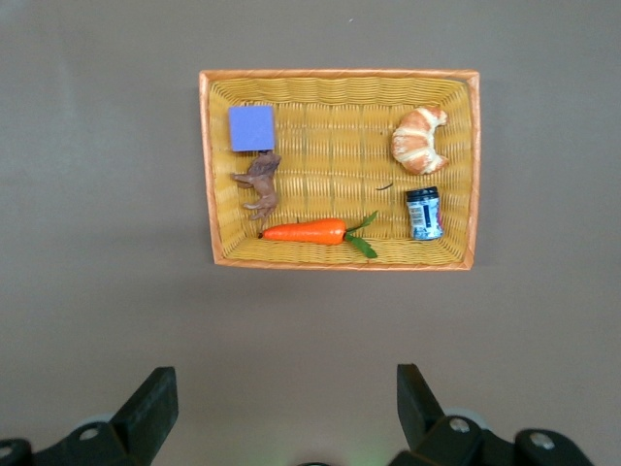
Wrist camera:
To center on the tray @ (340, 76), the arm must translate right.
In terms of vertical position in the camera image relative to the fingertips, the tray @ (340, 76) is further up.
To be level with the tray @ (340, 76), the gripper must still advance 37.8 cm.
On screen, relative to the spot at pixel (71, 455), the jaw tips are higher.
